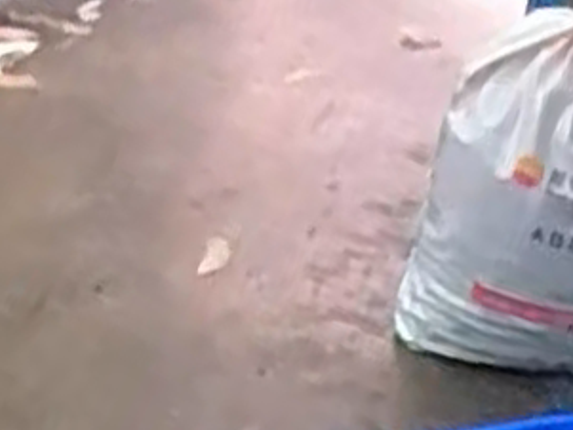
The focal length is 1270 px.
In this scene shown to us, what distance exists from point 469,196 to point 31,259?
2.310 feet

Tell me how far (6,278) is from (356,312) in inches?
20.47

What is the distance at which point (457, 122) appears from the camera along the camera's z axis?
1611 mm

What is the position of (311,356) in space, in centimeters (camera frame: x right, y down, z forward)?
(3.4, 19.5, 175.7)

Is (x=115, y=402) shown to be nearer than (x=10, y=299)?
Yes

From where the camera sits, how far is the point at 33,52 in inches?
101.40

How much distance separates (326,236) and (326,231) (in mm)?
28

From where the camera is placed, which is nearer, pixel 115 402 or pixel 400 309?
pixel 115 402

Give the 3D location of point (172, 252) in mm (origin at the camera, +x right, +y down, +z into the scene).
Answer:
(-168, 55, 1907)

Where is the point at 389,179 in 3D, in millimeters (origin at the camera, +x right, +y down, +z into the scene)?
(193, -66, 2387)

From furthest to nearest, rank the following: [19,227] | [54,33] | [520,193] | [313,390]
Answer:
[54,33], [19,227], [313,390], [520,193]

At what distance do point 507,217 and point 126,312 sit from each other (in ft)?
1.807

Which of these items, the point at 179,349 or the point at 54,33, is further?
the point at 54,33

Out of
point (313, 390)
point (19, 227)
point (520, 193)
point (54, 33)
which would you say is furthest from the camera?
point (54, 33)

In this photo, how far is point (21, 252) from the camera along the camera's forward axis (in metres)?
1.981

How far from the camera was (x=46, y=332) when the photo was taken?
171.2 centimetres

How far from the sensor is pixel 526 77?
1539mm

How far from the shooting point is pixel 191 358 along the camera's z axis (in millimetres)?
1713

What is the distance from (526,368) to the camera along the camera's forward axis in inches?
67.29

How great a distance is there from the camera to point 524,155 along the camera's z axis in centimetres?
150.7

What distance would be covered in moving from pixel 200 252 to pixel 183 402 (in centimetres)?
32.9

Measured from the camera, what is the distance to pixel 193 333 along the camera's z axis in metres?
1.779

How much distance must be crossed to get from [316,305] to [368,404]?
10.62 inches
